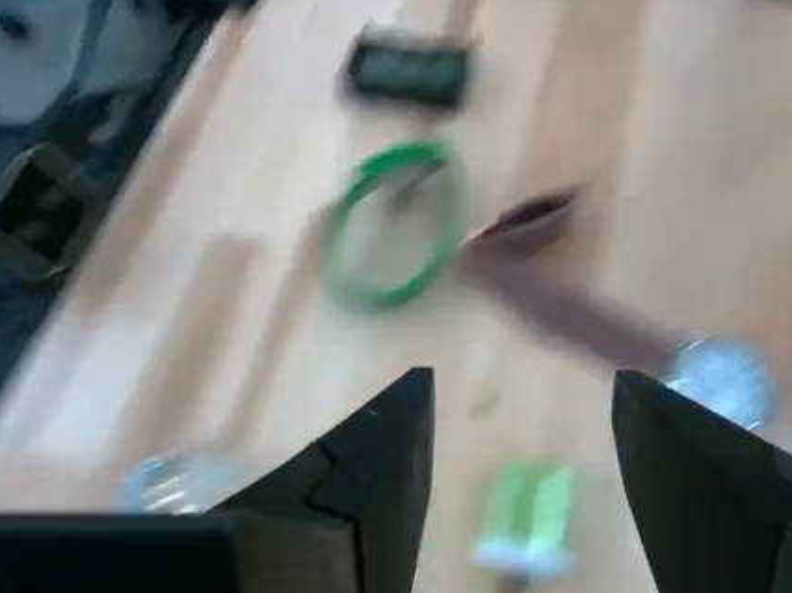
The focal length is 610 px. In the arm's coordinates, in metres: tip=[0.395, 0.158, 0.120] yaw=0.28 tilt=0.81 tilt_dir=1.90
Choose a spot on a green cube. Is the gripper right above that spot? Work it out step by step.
Green cube: pixel (523, 512)
Spot straight below the gripper: (515, 482)
Offset right in the image ≈ 0.002 m
Offset up in the image ≈ -0.010 m
Image right, in the arm's axes = (cos(yaw), sin(yaw)) = (cos(0.28), sin(0.28)) = (0.961, 0.276)
Image up, in the arm's axes = (-sin(yaw), cos(yaw)) = (-0.276, 0.961)
Move = offset right × image right + offset up × image up = 0.002 × (0.961, 0.276) + (-0.010) × (-0.276, 0.961) = (0.005, -0.009) m
New position = tip + move = (0.395, 0.158) + (0.005, -0.009) = (0.400, 0.149) m
Length of the move = √(0.005² + (-0.009)²) = 0.010 m
Lined up (within 0.02 m)? 0.010 < 0.02, so yes
